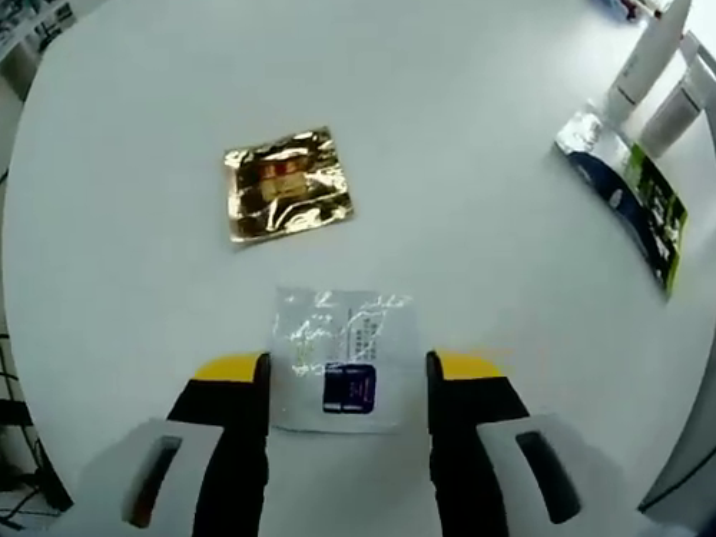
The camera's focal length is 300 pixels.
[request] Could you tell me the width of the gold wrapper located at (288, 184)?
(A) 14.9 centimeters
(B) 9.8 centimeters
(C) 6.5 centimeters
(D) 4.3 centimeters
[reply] (C)
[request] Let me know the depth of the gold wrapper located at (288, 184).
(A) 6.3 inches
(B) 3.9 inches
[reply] (A)
